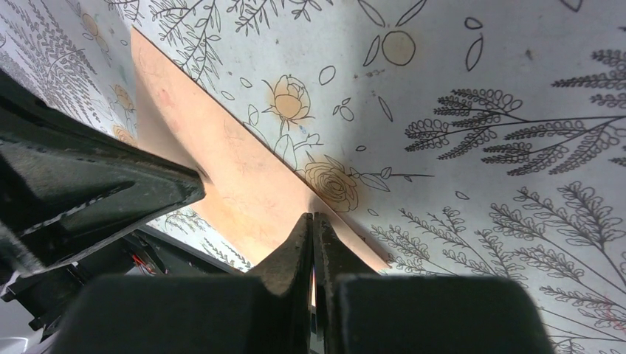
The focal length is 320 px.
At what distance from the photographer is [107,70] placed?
0.191 metres

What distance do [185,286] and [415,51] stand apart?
0.076 m

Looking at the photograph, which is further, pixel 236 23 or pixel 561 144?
pixel 236 23

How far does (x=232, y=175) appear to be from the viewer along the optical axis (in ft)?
0.563

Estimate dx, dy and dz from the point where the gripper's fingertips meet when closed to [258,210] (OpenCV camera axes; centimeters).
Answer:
(-3.1, -0.2, 2.9)

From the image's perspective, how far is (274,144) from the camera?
0.455 feet

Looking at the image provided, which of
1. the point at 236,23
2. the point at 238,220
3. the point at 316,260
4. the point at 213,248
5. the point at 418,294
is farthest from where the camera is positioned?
the point at 213,248

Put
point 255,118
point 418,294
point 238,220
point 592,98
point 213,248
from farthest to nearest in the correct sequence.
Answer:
point 213,248, point 238,220, point 255,118, point 592,98, point 418,294

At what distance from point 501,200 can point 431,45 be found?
4.9 centimetres

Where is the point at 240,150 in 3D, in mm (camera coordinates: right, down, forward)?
(-37, -14, 154)

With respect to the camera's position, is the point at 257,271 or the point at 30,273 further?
the point at 30,273

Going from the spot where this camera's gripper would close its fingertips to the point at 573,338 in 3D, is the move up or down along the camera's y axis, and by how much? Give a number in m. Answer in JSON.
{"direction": "down", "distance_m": 0.035}

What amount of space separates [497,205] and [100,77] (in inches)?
9.11

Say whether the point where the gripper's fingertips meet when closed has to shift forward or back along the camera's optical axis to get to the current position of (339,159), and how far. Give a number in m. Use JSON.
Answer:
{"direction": "back", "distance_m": 0.028}

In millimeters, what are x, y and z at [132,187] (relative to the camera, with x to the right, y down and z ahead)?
(-92, 4, 160)

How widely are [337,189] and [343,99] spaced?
0.042m

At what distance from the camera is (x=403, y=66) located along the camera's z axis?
3.38 inches

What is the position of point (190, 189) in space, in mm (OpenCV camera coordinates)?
(-68, 5, 173)

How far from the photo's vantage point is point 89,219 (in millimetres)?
158

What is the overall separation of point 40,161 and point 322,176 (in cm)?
12.2

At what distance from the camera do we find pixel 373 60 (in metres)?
0.090

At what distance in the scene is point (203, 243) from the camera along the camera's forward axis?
28.3cm

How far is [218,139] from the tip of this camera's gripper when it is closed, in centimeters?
6.2

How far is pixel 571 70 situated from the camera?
0.066m

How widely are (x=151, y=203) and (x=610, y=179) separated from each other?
0.605 feet

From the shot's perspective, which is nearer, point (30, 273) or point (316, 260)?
point (316, 260)

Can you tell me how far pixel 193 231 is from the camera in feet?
0.919
